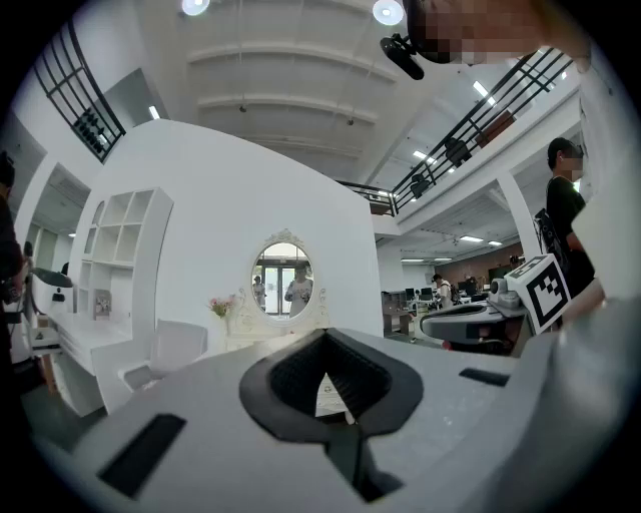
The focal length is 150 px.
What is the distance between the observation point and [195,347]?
811mm

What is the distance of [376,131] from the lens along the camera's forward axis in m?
3.872

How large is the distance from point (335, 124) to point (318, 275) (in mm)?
4780

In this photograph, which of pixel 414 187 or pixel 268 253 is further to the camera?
pixel 414 187

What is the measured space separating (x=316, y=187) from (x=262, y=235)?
0.685 meters

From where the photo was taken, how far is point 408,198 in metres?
3.441

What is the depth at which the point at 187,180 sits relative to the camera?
110.0 centimetres

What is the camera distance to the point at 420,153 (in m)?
4.058

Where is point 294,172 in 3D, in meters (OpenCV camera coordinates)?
(-0.257, -0.806, 1.357)

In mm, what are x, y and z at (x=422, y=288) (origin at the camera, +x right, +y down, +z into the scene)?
(4190, 1358, 5556)

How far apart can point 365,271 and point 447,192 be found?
247.8 centimetres

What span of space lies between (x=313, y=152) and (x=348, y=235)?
477.2cm

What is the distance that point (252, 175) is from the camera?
124.7cm

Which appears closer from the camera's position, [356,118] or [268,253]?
[268,253]

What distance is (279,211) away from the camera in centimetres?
120.6

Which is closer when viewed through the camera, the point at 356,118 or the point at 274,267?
the point at 274,267

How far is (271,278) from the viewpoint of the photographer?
3.625ft

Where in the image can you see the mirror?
(282, 282)
